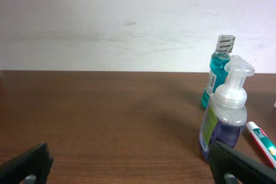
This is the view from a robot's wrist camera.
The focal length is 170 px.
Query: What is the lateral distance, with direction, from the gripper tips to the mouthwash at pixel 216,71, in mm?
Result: Right by 187 mm.
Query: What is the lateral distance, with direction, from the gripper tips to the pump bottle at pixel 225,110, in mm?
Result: Right by 135 mm.
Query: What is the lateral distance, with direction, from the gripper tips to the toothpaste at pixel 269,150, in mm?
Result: Right by 240 mm.
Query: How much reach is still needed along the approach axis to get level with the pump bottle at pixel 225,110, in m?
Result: ~0.130 m.
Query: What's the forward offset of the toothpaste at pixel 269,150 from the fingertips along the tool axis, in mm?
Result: ~142 mm.
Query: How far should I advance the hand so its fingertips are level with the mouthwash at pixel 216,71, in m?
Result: ~0.273 m.
